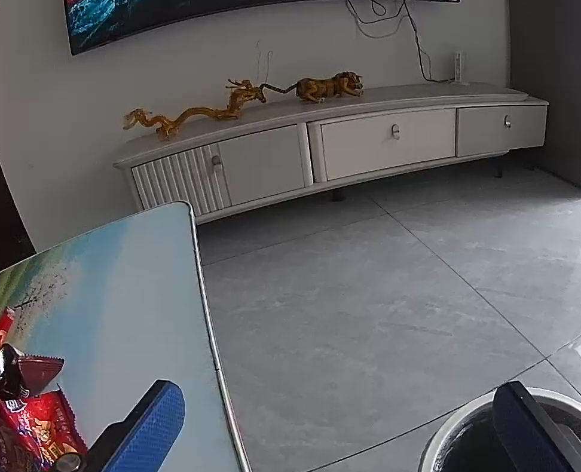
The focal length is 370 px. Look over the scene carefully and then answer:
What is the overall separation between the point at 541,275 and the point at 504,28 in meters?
1.37

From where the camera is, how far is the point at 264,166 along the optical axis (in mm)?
1197

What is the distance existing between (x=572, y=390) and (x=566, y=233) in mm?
712

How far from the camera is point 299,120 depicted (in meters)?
1.16

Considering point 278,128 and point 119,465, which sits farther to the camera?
point 278,128

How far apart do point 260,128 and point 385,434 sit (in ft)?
3.05

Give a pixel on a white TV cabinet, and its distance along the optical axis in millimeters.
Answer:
(345,145), 1240 millimeters

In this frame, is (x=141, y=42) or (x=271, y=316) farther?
(x=141, y=42)

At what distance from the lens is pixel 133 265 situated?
1.144 feet

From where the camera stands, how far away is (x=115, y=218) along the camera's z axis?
1.40 meters

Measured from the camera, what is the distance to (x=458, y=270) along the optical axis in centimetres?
96.8

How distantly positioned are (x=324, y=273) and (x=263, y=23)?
0.95m

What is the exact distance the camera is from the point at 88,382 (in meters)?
0.22

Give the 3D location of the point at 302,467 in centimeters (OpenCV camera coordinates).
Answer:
(1.0, 40.6, 55.9)

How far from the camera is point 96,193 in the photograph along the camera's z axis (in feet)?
4.37

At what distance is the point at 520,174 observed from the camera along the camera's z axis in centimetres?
148.2

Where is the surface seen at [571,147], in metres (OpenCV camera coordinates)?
(1.262, -0.457, 1.303)

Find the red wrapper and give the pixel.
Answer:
(34, 432)

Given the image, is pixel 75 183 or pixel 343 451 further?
pixel 75 183
